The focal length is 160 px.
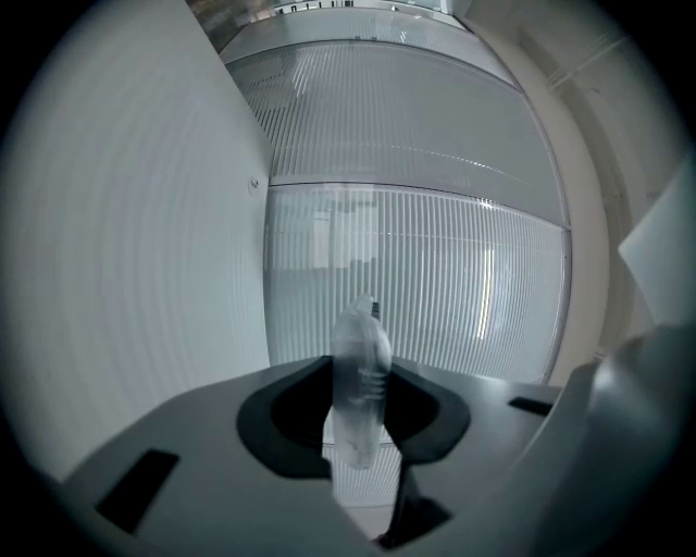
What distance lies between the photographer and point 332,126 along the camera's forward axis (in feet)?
1.456

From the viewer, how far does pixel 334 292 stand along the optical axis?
1.664 ft

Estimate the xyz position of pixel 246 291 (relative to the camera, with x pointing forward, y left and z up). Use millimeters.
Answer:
(420, 289, -36)

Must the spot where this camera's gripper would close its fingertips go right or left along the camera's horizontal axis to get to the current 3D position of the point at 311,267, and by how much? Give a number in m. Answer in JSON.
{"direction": "left", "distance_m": 0.122}

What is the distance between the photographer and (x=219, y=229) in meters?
0.295

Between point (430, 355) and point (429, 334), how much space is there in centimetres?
8.6

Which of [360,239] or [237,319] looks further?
[360,239]

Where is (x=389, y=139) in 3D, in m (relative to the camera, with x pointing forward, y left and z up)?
(0.452, -0.142, 0.473)

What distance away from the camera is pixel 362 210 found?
1.578ft

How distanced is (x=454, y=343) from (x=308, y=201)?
0.709 metres

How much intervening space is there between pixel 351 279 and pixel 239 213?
36.4 cm

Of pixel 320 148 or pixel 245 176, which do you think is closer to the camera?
pixel 245 176

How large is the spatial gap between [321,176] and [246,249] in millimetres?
316

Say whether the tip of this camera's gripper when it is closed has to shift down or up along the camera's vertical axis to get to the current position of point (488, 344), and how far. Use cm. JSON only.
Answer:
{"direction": "down", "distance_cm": 22.0}

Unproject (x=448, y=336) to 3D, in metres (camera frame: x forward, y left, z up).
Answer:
(0.522, -0.364, -0.212)

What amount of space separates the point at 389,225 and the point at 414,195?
0.137 m

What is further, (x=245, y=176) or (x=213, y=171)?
(x=245, y=176)

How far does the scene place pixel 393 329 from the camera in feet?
1.703

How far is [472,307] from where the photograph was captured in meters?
0.512

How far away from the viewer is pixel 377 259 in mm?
497

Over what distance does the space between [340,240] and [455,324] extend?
49.6 centimetres

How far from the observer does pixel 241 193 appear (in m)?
0.352

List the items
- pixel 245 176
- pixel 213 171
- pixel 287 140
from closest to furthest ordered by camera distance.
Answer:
pixel 213 171, pixel 245 176, pixel 287 140

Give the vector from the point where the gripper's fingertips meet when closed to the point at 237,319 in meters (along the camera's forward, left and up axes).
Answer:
(0.269, 0.300, -0.055)

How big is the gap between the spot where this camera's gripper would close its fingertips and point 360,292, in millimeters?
398

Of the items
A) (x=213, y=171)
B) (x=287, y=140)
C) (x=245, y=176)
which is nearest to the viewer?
(x=213, y=171)

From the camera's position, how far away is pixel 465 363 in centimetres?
53.4
